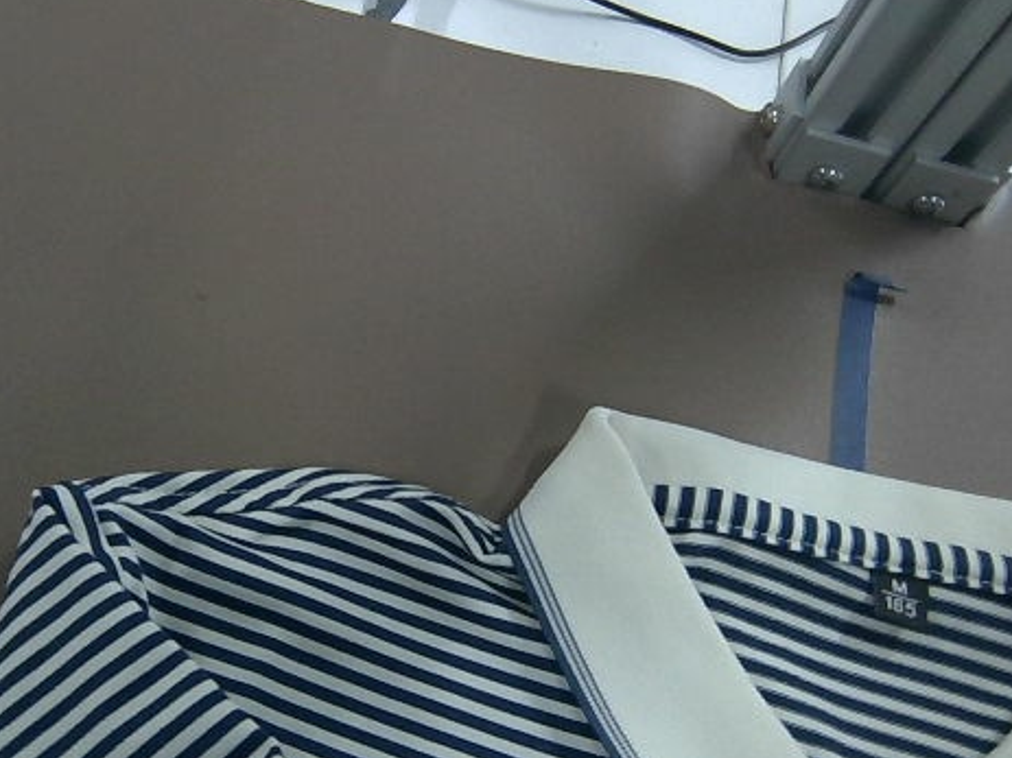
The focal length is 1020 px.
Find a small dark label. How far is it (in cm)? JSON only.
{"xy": [899, 597], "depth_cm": 26.1}
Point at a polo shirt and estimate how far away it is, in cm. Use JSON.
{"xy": [739, 684], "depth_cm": 24.6}
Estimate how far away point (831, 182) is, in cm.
31.9
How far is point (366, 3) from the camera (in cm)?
49.9
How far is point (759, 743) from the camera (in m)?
0.24
